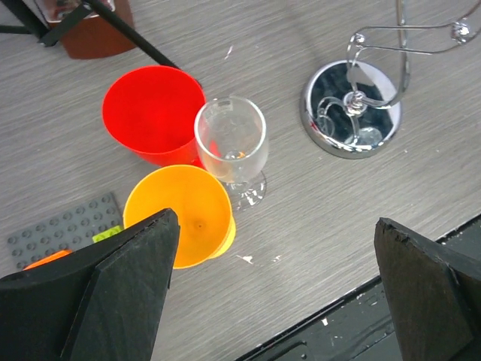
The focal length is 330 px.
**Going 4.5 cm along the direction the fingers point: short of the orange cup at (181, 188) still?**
yes

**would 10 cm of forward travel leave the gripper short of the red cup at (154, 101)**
yes

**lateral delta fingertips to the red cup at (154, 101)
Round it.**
left: 12 cm

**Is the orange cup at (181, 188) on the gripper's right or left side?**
left

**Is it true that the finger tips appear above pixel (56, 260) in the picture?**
yes

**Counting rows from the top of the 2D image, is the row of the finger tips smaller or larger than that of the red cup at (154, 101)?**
larger

